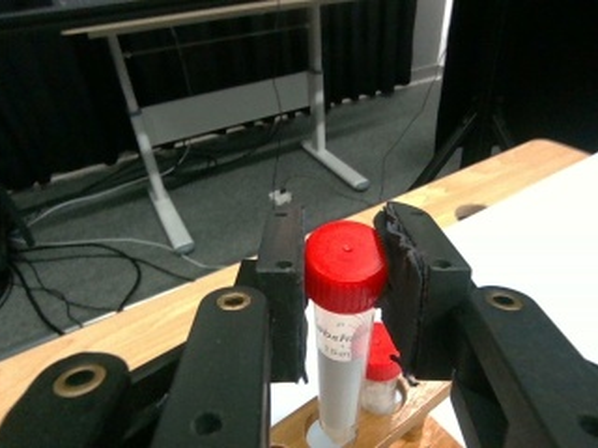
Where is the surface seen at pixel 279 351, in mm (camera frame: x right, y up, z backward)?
(-4, -25, -80)

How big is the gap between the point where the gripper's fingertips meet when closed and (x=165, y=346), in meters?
0.28

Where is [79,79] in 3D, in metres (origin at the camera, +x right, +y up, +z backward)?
(-0.934, 0.617, -1.736)

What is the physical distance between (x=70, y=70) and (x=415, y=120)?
1660mm

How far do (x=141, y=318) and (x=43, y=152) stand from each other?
5.798ft

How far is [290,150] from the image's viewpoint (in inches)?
78.38

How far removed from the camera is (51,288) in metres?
1.31

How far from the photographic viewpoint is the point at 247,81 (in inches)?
73.82

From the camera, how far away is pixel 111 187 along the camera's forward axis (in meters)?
1.79

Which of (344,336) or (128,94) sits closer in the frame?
(344,336)

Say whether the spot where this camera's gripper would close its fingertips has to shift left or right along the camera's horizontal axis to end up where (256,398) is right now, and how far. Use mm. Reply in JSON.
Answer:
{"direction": "left", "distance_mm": 17}

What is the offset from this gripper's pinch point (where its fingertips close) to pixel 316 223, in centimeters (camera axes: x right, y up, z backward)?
(5.4, 1.1, -136.6)

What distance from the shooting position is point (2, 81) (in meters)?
1.61

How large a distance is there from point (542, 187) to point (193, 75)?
5.218ft

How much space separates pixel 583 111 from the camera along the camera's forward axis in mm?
1107

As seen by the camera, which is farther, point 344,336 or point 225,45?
point 225,45

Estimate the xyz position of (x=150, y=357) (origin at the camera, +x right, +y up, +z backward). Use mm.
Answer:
(-124, -112, -340)

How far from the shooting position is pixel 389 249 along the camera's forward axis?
0.09m

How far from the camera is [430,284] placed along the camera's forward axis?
0.231ft

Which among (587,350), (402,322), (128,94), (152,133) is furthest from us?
(152,133)

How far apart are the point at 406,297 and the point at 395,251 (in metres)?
0.01

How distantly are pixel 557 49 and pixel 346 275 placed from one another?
1.37 meters

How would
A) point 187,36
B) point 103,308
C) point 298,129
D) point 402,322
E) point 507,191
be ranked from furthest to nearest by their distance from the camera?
point 298,129 → point 187,36 → point 103,308 → point 507,191 → point 402,322

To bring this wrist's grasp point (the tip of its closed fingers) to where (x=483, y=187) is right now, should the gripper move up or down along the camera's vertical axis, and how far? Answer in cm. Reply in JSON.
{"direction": "up", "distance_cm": 5.5}

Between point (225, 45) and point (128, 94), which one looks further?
point (225, 45)

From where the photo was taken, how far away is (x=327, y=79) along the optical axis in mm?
2249

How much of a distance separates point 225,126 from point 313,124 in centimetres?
39.7
